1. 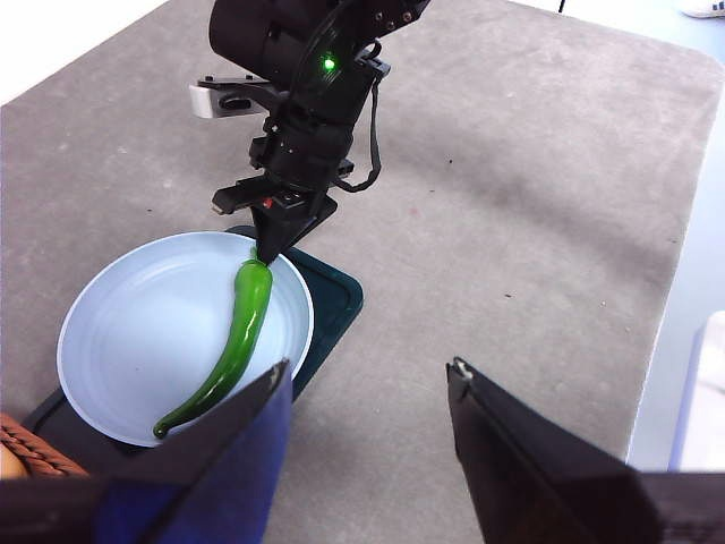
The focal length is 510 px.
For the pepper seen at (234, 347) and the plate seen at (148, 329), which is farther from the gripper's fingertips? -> The plate
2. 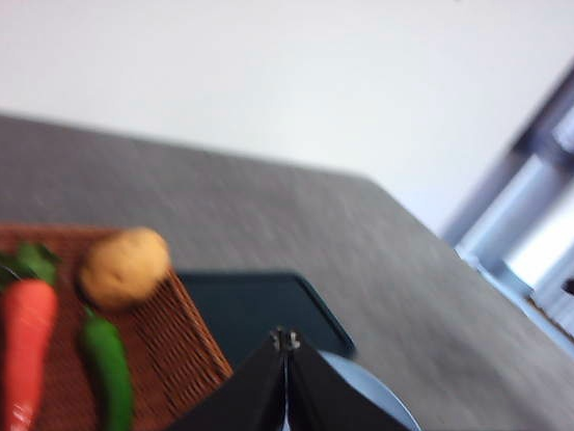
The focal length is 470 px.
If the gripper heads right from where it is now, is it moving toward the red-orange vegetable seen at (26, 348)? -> No
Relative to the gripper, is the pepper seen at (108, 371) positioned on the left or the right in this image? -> Left
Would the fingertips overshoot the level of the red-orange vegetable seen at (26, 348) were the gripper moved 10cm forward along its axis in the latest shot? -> No
